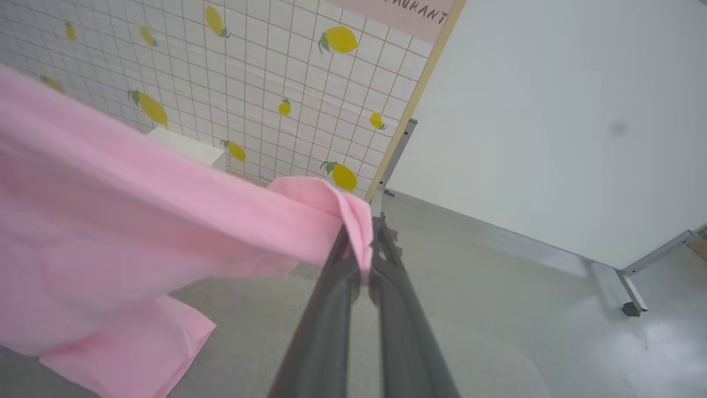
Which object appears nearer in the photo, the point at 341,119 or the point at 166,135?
the point at 341,119

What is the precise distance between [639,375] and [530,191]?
678 millimetres

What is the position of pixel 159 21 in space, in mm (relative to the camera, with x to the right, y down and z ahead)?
(-429, -391, 583)

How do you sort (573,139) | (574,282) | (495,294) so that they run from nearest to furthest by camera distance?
1. (573,139)
2. (495,294)
3. (574,282)

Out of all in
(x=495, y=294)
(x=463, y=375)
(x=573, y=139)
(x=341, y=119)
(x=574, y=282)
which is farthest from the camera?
(x=574, y=282)

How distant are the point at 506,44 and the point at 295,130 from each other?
0.558 meters

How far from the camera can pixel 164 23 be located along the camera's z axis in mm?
585

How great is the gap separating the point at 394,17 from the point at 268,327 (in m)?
0.573

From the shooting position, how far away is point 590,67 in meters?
0.648

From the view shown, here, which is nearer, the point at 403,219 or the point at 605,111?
the point at 605,111

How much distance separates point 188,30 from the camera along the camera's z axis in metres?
0.590

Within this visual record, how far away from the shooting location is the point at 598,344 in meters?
0.866

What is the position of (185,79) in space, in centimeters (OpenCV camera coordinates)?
(-41.9, -29.5, 67.1)

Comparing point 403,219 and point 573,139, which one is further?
point 403,219

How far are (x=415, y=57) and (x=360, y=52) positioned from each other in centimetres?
11.5

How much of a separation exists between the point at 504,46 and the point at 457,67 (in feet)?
0.371

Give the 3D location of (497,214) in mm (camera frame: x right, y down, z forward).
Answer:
(535, 63, 1015)

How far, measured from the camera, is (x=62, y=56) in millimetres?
674

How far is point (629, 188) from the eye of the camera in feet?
2.788

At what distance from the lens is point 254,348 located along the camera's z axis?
31.5 centimetres

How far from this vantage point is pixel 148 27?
0.597 metres

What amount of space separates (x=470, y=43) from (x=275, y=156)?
1.926 feet

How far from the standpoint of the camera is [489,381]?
373 mm
